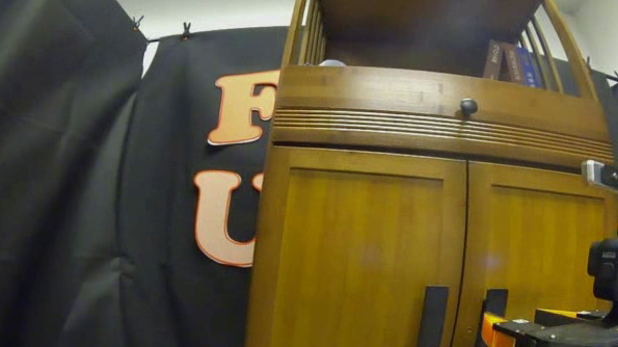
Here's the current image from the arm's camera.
The spot at pixel [265, 223]: more than 100 cm from the lens or not? (Y/N)
N.
Report the depth value at the spot at pixel [47, 239]. I need it in cm.
68.1
Between the spot at pixel [188, 42] and the spot at pixel [138, 19], how far is it, in cm?
27.1
What distance is the spot at pixel [329, 96] from the camera at, in cm?
50.6
Need to know the nearer one: the spot at pixel [462, 85] or the spot at pixel [188, 42].
spot at pixel [462, 85]
distance camera the spot at pixel [432, 259]
I need it in cm.
41.2
